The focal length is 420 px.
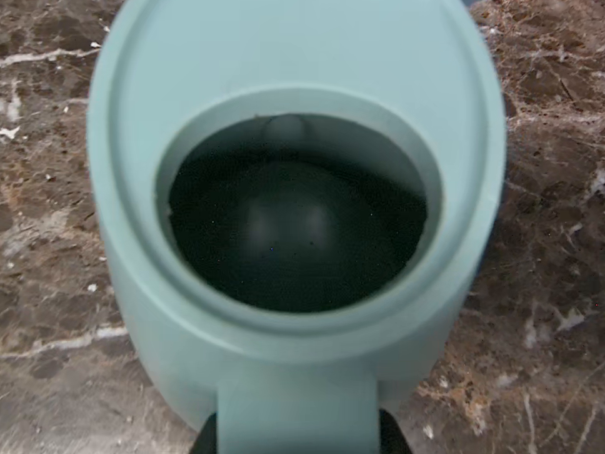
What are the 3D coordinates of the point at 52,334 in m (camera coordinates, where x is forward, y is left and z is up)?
(0.238, 0.140, -0.055)

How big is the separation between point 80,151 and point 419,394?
0.244m

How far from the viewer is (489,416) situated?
10.11 inches

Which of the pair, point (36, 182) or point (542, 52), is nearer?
point (36, 182)

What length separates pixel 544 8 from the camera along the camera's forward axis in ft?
1.015

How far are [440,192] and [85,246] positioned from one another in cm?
23.0

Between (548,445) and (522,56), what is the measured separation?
23.7cm

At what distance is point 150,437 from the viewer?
0.235 m

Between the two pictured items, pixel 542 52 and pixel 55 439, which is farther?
pixel 542 52

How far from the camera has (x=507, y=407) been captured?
25.9 centimetres

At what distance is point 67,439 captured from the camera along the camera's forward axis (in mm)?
231

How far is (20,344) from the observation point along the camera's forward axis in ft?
0.772

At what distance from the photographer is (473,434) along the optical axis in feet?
0.834

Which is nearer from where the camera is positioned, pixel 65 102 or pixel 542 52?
pixel 65 102

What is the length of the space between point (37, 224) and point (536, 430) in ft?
1.027

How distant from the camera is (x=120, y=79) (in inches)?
2.79

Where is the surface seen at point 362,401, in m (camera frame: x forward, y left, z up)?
(0.072, -0.010, -0.026)

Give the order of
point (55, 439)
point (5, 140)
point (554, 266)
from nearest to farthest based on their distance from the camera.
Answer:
point (55, 439), point (5, 140), point (554, 266)

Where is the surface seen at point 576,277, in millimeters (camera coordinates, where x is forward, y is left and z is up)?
(277, -175, -29)

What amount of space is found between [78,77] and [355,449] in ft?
0.899

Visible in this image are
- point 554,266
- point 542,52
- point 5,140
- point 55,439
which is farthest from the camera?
point 542,52

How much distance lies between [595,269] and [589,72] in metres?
0.135

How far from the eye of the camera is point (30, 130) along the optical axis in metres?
0.254
